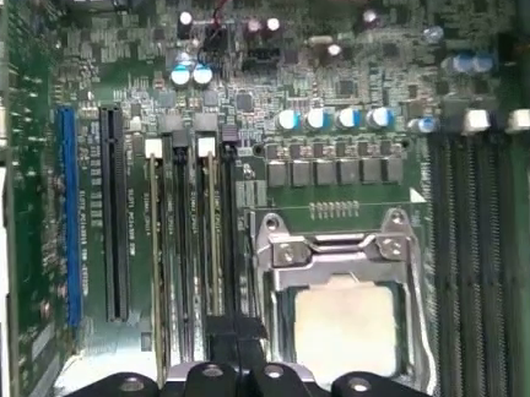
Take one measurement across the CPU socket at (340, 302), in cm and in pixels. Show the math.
Real size ~ 7.0 cm
Edge pixels: (263, 311), (421, 294)
Size in pixels = sqrt((421 - 263)**2 + (311 - 294)**2) = 159 px
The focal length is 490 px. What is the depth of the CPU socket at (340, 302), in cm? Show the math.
Depth = focal length * real size / size in pixels = 490 * 7.0 / 159 = 21.6 cm
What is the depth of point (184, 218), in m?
0.21
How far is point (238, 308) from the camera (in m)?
0.21
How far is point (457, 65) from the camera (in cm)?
21.2
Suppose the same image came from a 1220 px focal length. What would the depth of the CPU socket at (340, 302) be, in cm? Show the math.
Depth = focal length * real size / size in pixels = 1220 * 7.0 / 159 = 53.7 cm
